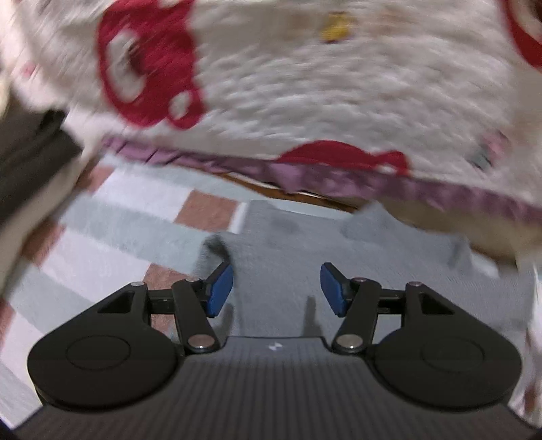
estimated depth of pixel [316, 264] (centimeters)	26.8
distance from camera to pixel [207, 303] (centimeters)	9.7
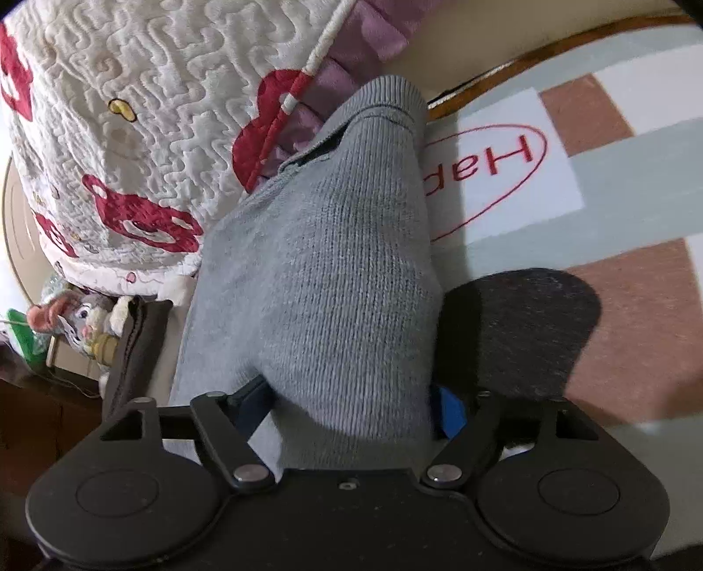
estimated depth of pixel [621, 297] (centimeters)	9.9
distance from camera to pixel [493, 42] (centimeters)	16.0
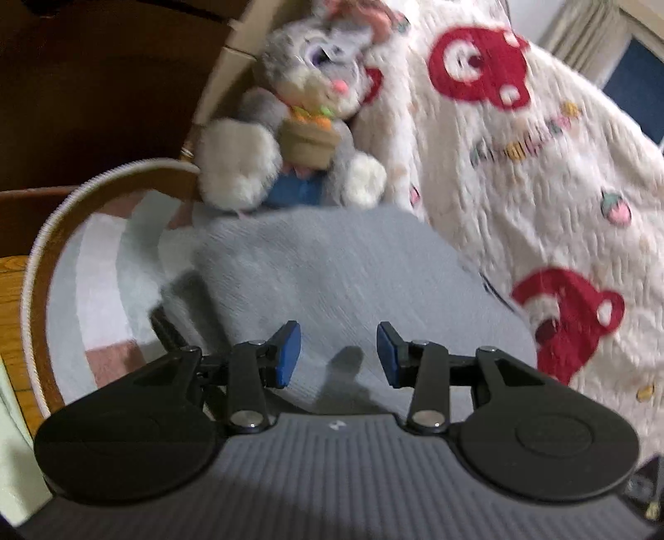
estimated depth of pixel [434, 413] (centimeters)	6.0
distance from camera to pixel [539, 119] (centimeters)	41.5
